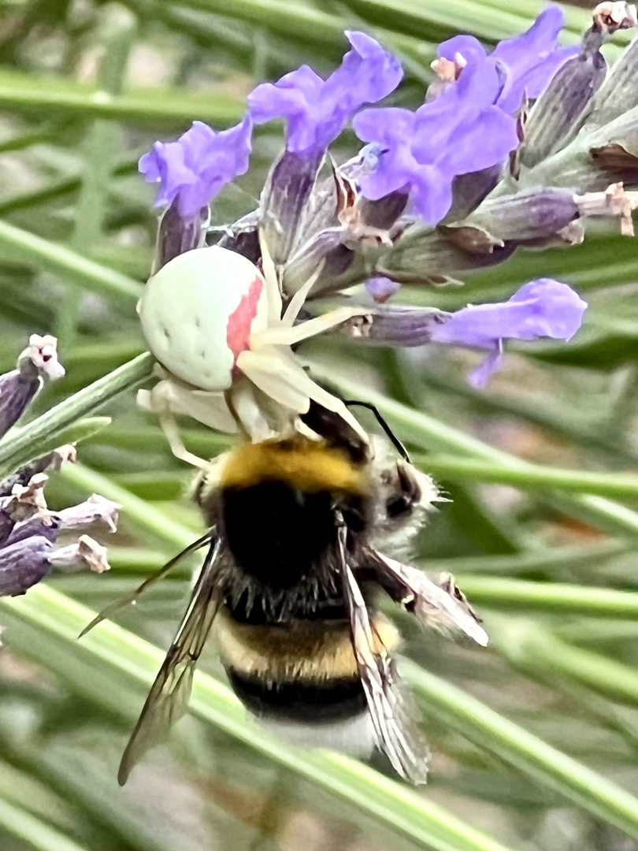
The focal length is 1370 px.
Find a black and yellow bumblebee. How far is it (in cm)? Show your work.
Position in the image: (309, 593)
Opposite edges: (291, 740), (329, 413)
Size in the image = sqrt((329 - 291)**2 + (740 - 413)**2) = 329 px
Real size ~ 1.5 cm
Distance = focal length * real size / size in the image = 1370 * 1.5 / 329 = 6.2 cm
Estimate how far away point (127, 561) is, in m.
0.08
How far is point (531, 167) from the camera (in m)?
0.05
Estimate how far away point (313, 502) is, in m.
0.06
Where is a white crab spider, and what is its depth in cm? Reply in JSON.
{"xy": [230, 347], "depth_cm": 4.9}
